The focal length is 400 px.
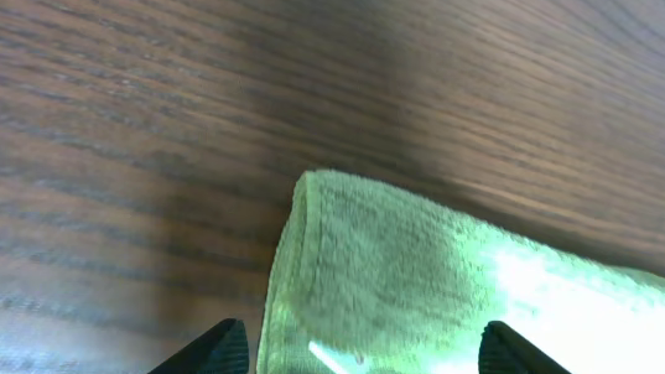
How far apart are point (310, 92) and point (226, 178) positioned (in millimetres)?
44

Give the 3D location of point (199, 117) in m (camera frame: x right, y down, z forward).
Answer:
(-0.043, -0.023, 0.134)

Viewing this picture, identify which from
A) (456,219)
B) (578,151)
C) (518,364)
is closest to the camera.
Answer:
(518,364)

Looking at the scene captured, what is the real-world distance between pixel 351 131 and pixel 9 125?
0.336 feet

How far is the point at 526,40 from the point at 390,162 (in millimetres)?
102

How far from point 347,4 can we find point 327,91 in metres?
0.037

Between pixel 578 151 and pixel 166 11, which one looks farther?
pixel 578 151

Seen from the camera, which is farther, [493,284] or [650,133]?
[650,133]

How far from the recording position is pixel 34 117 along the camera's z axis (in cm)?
11.8

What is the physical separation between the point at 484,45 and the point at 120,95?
0.150 metres

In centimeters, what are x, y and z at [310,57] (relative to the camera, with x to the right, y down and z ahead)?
(-0.8, -4.8, 15.0)

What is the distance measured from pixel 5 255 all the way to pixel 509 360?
0.128 metres

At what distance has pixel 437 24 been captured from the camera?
0.173 meters

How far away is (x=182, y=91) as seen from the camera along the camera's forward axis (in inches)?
5.23

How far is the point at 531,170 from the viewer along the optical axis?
0.185 m

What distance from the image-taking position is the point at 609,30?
0.716ft

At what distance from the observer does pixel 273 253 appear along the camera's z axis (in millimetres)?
138

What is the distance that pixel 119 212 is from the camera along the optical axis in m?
0.123

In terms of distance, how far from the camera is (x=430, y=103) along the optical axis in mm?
167

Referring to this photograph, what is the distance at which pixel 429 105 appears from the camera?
16.7 centimetres

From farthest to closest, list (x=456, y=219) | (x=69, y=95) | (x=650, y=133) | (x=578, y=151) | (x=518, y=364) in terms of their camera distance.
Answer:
(x=650, y=133)
(x=578, y=151)
(x=456, y=219)
(x=69, y=95)
(x=518, y=364)

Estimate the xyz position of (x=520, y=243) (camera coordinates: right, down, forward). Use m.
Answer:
(0.076, 0.023, 0.156)
